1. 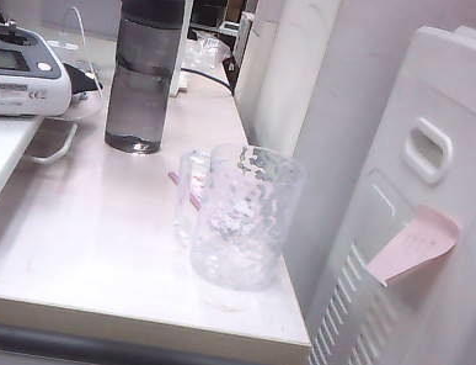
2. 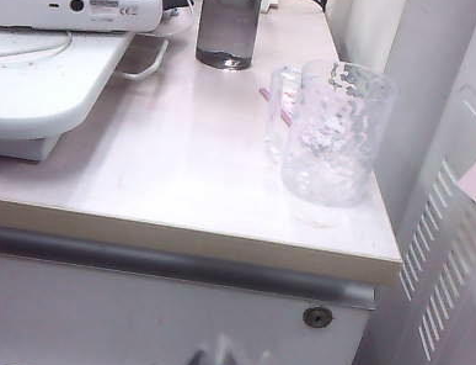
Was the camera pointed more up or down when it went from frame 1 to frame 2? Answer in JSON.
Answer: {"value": "down"}
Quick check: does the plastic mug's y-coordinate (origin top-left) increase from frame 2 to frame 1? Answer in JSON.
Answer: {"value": "yes"}
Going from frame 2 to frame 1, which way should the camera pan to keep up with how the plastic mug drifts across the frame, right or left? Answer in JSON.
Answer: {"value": "left"}
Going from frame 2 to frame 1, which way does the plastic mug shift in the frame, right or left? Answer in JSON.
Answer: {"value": "left"}
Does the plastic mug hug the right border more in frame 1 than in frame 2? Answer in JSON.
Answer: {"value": "no"}
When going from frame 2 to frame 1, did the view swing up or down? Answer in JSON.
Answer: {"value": "up"}
